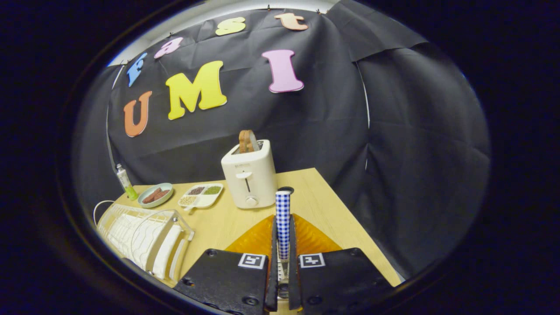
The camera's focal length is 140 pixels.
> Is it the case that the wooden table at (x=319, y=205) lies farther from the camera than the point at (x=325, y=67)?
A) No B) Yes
A
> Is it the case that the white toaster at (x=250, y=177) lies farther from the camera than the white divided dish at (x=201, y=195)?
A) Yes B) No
B
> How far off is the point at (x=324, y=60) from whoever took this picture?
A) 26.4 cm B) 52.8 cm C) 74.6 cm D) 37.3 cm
B
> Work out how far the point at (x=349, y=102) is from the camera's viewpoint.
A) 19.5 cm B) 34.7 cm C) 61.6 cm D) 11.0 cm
C
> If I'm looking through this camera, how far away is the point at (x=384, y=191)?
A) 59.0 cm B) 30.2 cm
A
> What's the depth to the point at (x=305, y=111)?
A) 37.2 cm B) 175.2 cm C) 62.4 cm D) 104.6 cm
C
